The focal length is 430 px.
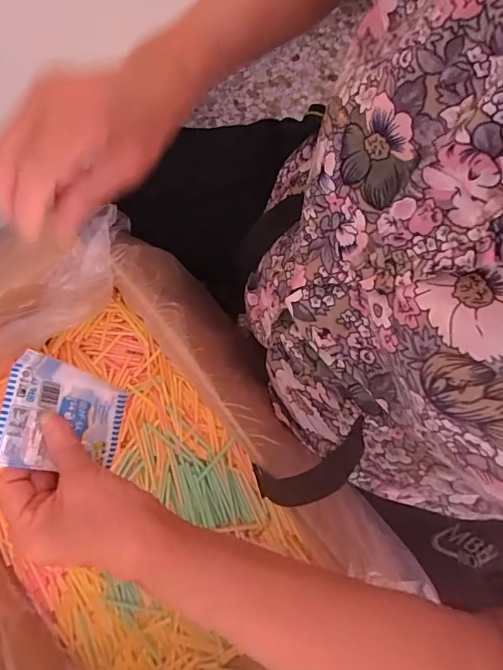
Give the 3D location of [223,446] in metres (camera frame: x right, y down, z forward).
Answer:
(-0.035, 0.108, 0.462)

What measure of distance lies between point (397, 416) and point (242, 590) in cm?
13.3

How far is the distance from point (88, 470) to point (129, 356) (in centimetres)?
18.2

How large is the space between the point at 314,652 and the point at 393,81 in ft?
0.955

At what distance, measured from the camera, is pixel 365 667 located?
9.75 inches

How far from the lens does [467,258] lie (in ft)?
0.661

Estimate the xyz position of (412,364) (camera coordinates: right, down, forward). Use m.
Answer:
(0.077, 0.011, 0.236)

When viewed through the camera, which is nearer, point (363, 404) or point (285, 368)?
point (363, 404)

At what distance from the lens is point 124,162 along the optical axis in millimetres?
213

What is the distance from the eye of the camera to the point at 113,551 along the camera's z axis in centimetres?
27.0

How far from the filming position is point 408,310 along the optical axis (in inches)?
9.22

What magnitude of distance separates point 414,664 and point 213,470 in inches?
9.82

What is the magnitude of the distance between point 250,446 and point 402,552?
0.501 ft

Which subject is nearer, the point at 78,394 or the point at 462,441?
the point at 462,441

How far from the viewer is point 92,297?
35.0 cm

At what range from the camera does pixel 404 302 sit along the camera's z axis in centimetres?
23.6

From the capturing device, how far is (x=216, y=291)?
18.86 inches

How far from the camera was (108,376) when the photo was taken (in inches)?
17.89

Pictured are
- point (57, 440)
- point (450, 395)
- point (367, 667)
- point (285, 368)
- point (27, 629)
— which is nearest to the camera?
point (450, 395)

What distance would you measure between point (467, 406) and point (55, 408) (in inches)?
10.25

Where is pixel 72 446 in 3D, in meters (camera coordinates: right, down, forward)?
(-0.131, 0.078, 0.305)

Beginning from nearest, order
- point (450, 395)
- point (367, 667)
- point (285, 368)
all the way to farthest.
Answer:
point (450, 395) < point (367, 667) < point (285, 368)

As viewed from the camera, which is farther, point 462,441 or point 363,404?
point 363,404
